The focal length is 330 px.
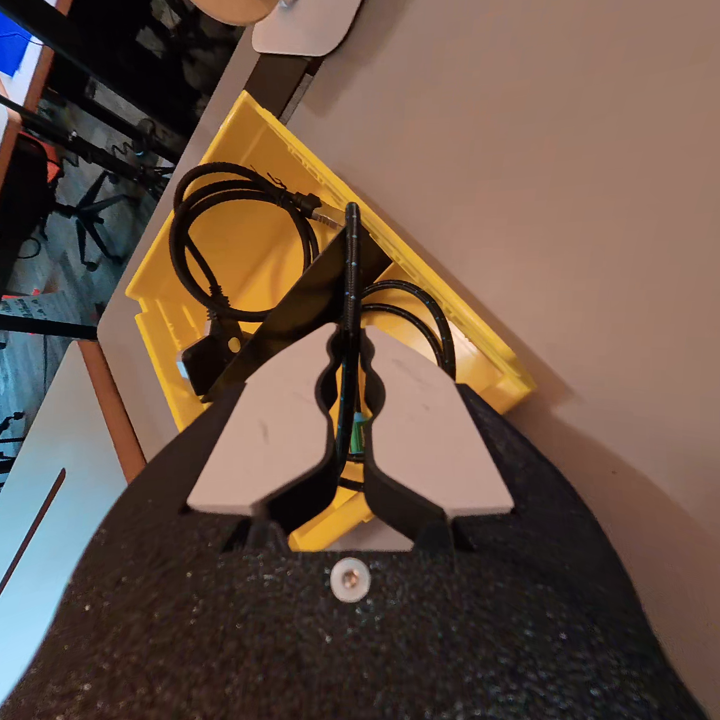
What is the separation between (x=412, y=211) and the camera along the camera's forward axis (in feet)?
0.918

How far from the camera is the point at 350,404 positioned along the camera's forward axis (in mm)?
134

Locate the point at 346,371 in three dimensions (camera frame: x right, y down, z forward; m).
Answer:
(-0.006, 0.004, 0.132)

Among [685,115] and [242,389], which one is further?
[685,115]

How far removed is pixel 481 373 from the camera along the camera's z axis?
0.239m

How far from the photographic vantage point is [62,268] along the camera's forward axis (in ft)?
8.511

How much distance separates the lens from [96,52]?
49.9cm

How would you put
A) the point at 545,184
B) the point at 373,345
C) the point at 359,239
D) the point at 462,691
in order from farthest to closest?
the point at 545,184, the point at 359,239, the point at 373,345, the point at 462,691

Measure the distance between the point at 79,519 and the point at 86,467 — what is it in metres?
0.079

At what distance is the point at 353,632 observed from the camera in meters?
0.044

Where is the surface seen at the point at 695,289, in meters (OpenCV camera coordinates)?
(0.189, -0.040, 0.187)

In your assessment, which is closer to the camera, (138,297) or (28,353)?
(138,297)

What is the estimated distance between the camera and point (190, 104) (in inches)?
62.94

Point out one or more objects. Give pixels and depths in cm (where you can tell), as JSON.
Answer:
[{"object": "yellow plastic bin", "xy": [406, 254], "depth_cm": 17.2}, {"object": "black divider", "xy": [301, 300], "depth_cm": 24.9}, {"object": "plain black coiled cable", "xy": [200, 237]}]

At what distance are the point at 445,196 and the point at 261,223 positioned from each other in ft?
0.600

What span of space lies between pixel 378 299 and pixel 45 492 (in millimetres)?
693

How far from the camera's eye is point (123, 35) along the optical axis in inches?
49.02

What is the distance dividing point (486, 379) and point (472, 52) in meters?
0.266
